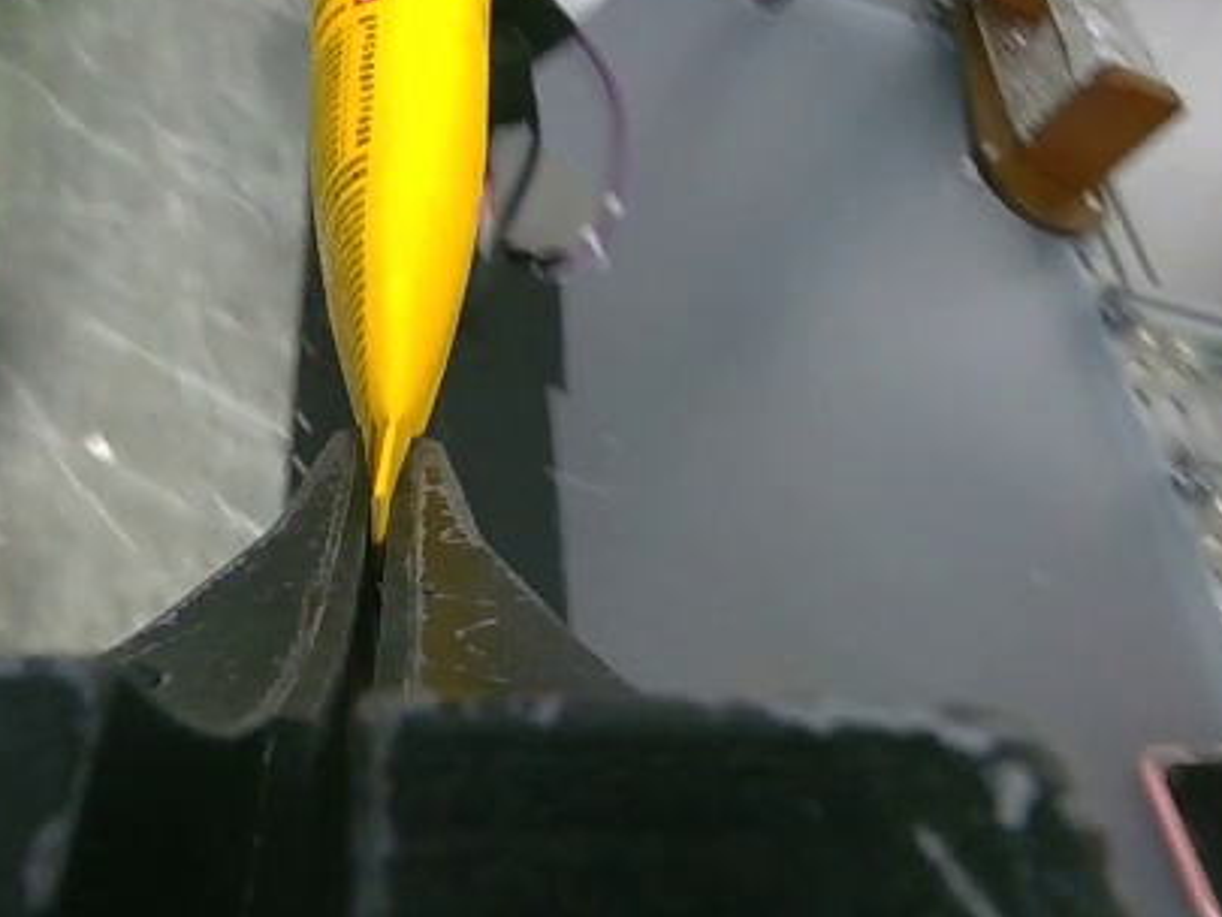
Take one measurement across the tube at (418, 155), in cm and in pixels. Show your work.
True span ≈ 2.4 cm
Edge pixels: (312, 155), (490, 155)
Span in the image = 490 − 312 = 178 px
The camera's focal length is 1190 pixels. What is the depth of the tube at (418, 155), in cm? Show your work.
Distance from the camera = focal length × true span / span in the image = 1190 × 2.4 / 178 = 16.0 cm
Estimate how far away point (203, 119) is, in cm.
56.7
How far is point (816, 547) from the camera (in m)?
0.540
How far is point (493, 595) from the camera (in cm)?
9.3
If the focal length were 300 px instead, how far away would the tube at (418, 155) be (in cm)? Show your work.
Distance from the camera = focal length × true span / span in the image = 300 × 2.4 / 178 = 4.0 cm
